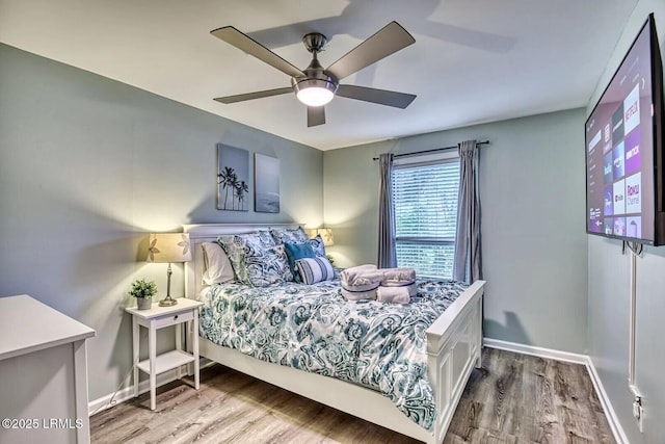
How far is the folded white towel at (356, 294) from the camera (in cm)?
237.9
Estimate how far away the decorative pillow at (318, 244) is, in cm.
368.6
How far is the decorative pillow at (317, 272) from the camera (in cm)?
312.1
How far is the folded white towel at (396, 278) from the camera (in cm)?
242.2
